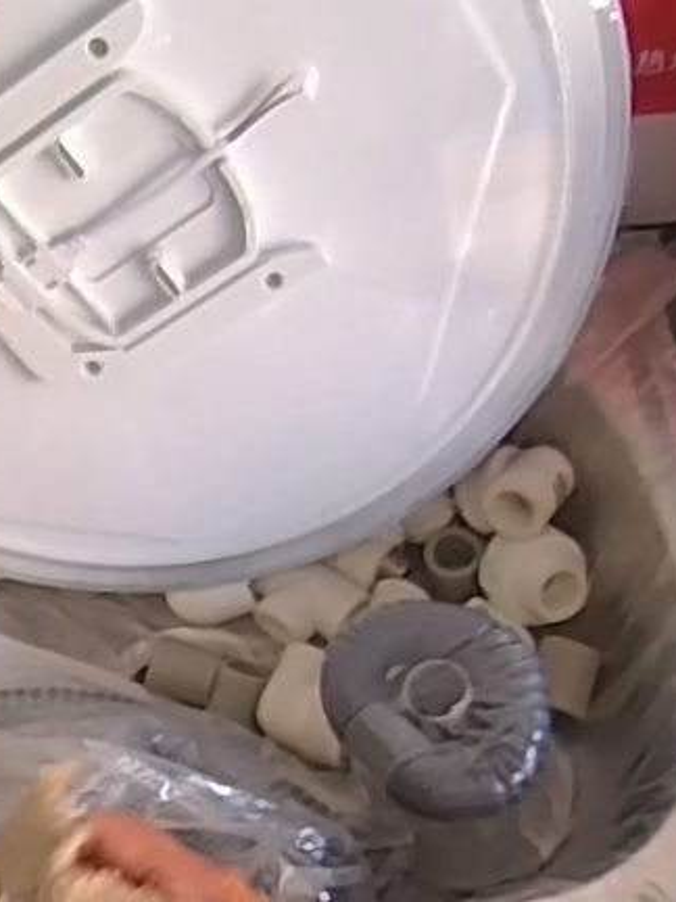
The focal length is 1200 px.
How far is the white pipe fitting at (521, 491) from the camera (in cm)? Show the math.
Endpoints: (454, 490), (572, 490)
Real size: about 6.4 cm
Size in the image = 572 - 454 = 118 px
Distance = focal length * real size / size in the image = 1200 * 6.4 / 118 = 65.1 cm
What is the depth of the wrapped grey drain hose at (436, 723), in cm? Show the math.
Endpoints: (323, 709), (551, 709)
Real size: about 10.5 cm
Size in the image = 551 - 323 = 228 px
Distance = focal length * real size / size in the image = 1200 * 10.5 / 228 = 55.3 cm
